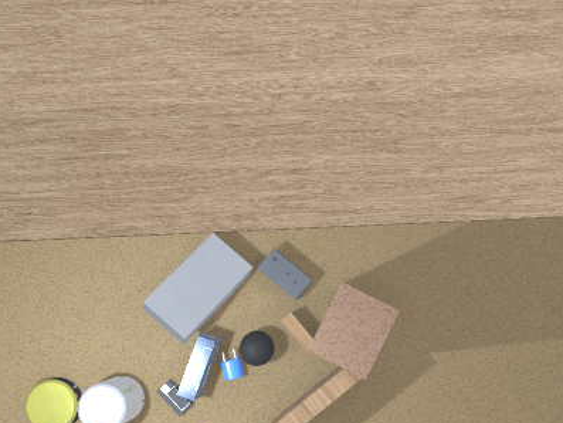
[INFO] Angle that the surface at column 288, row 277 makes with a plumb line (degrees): 89 degrees
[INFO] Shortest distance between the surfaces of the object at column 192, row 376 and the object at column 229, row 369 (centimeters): 0.8 centimetres
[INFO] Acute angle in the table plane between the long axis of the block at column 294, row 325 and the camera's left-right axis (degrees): 50 degrees
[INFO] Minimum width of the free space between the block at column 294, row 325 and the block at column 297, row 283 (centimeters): 2.1 centimetres
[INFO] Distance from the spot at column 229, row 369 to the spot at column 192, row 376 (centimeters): 6.3 centimetres
